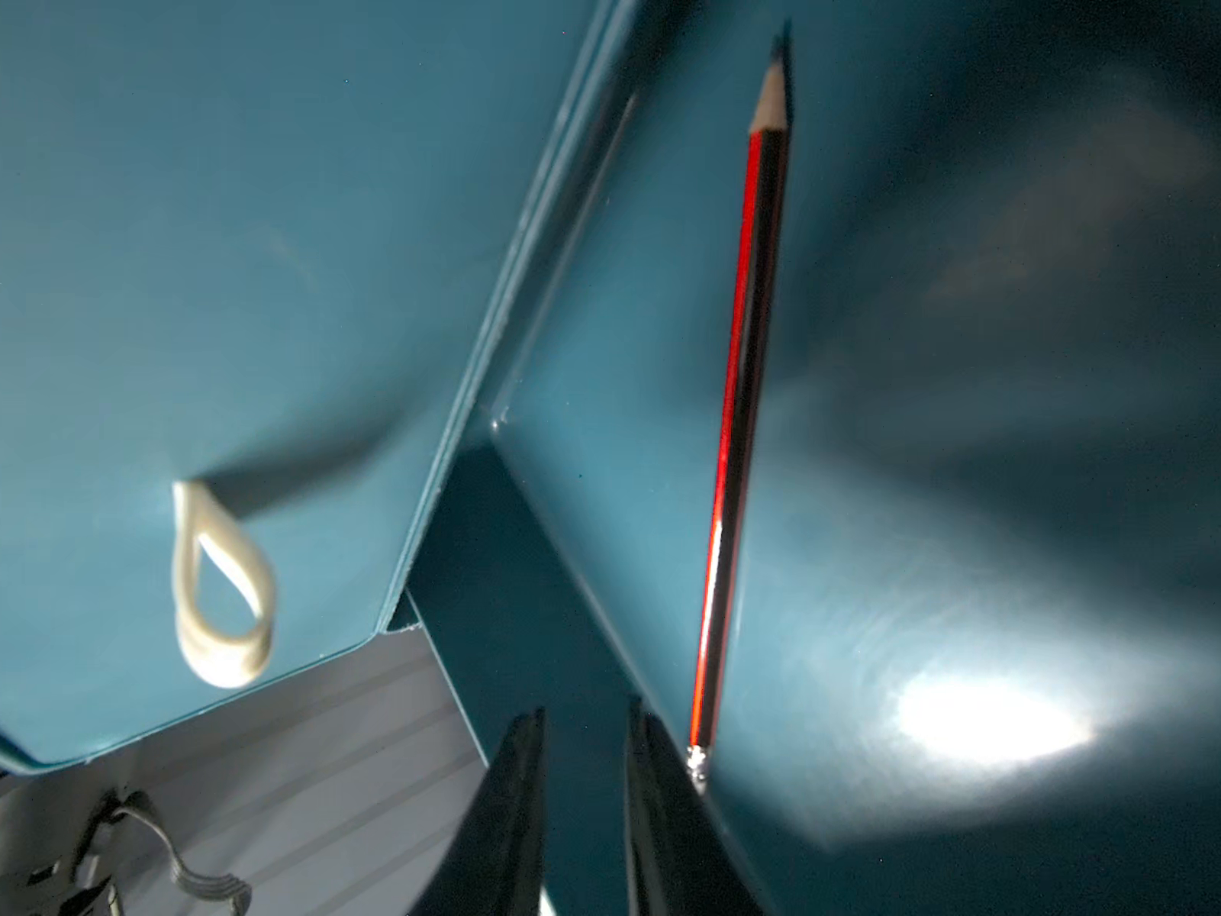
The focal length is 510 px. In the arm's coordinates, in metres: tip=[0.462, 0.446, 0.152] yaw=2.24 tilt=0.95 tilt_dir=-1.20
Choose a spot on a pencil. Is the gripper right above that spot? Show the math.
Pencil: pixel (772, 109)
Going straight down, the gripper lands at: (785, 629)
Gap right in the picture ≈ 0.003 m
Gap up in the picture ≈ 0.106 m
Picture right, in the arm's axes = (cos(yaw), sin(yaw)) = (cos(2.24), sin(2.24)) = (-0.620, 0.784)
Picture up, in the arm's axes = (-sin(yaw), cos(yaw)) = (-0.784, -0.620)
Move = gap right × picture right + gap up × picture up = 0.003 × (-0.620, 0.784) + 0.106 × (-0.784, -0.620) = (-0.085, -0.063) m
Goal = tip + move = (0.462, 0.446) + (-0.085, -0.063) = (0.377, 0.383) m
Length of the move = √((-0.085)² + (-0.063)²) = 0.106 m
Lined up (within 0.02 m)? 0.106 ≥ 0.02, so no
